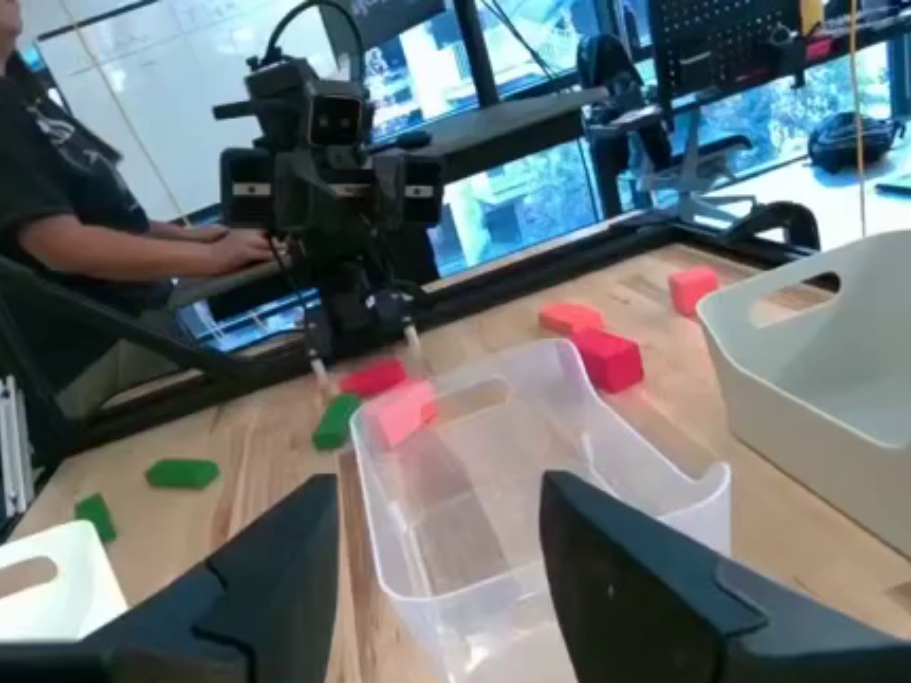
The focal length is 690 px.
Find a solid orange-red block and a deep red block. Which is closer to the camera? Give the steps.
Solid orange-red block: at (611, 356), depth ≈ 49.1 cm
Deep red block: at (362, 381), depth ≈ 65.4 cm
Comparison: 49.1 < 65.4
Closer: solid orange-red block
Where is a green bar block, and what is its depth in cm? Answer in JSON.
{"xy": [174, 474], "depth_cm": 59.8}
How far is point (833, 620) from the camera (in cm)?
6.1
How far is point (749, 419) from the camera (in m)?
0.364
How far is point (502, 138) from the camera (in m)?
1.067
